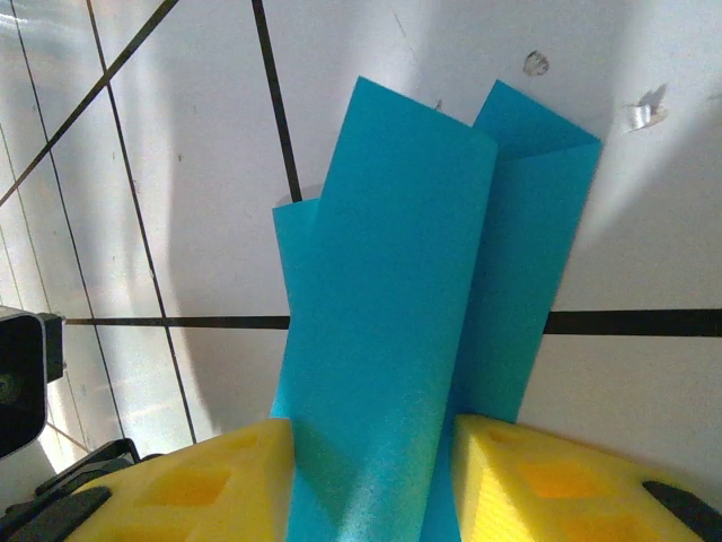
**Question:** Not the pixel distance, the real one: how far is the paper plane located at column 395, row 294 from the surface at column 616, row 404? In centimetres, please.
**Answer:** 3.9 cm

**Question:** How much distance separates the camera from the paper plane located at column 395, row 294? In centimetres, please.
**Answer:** 7.5 cm

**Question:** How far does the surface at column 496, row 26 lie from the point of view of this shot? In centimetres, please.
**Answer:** 7.1 cm

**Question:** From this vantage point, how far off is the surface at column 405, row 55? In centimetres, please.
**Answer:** 8.3 cm

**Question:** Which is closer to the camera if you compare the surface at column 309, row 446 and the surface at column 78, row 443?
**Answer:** The surface at column 309, row 446

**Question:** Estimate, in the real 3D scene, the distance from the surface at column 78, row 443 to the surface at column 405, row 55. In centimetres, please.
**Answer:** 39.2 cm

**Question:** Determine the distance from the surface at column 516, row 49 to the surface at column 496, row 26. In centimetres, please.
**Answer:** 0.5 cm

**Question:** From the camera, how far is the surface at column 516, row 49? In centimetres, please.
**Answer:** 7.0 cm

